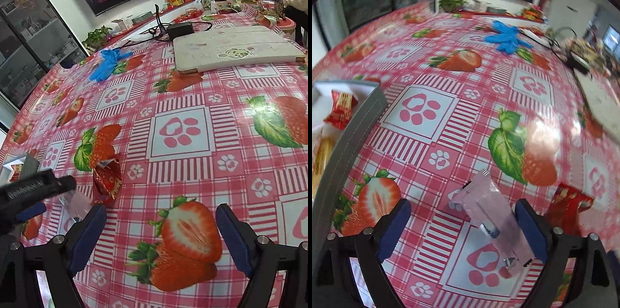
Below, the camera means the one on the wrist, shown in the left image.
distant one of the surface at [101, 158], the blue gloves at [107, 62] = blue gloves at [107, 62]
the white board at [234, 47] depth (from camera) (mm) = 227
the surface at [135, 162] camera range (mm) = 188
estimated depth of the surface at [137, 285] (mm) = 115
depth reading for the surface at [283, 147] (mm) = 127
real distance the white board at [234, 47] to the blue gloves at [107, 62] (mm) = 306
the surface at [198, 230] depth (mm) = 125
